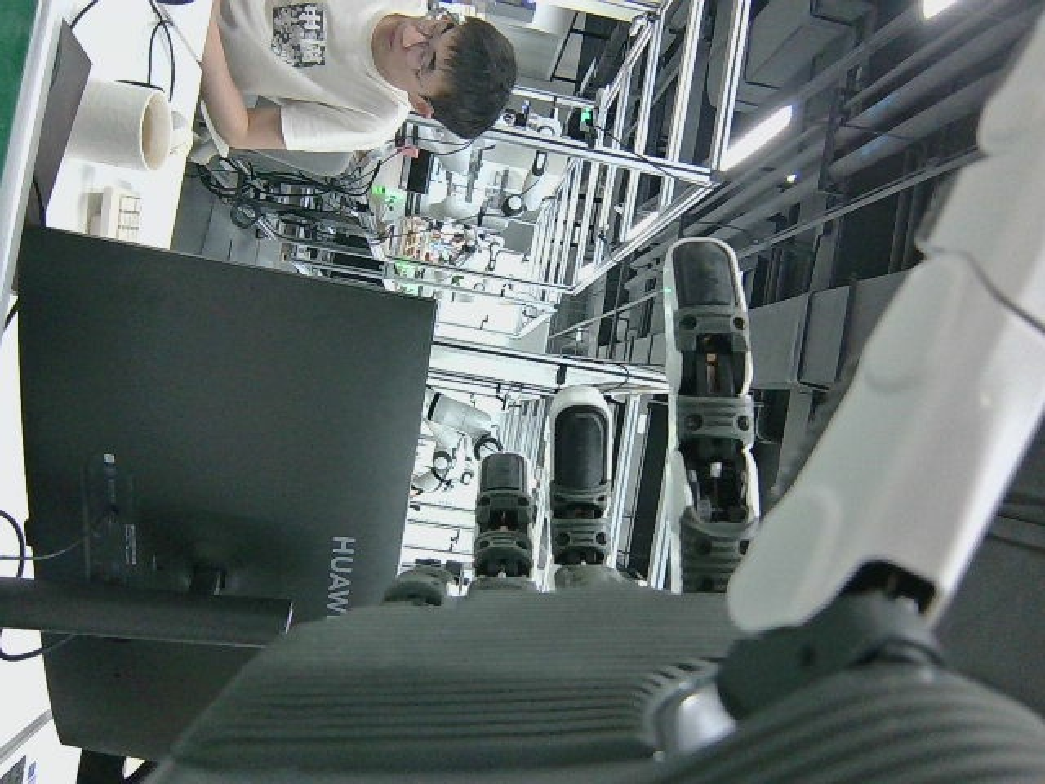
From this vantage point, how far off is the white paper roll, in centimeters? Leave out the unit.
75.9
